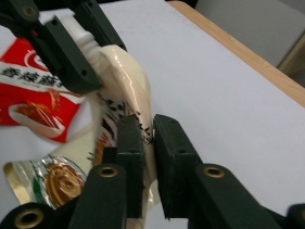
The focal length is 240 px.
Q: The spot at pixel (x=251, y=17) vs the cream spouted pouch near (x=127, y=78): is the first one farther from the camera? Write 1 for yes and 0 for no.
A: 1
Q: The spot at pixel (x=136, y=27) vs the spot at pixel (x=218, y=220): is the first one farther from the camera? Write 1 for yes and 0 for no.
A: 1
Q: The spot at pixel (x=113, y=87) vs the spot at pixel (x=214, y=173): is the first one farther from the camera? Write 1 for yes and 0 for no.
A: 1
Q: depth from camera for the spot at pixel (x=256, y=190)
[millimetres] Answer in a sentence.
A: From the lens, the spot at pixel (x=256, y=190) is about 292 mm away.
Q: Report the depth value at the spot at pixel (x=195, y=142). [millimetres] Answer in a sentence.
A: From where the picture was taken, the spot at pixel (x=195, y=142) is about 320 mm away.
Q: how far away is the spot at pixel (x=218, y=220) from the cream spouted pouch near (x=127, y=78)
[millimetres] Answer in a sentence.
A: Measured in 3D, the distance from the cream spouted pouch near (x=127, y=78) to the spot at pixel (x=218, y=220) is 69 mm.
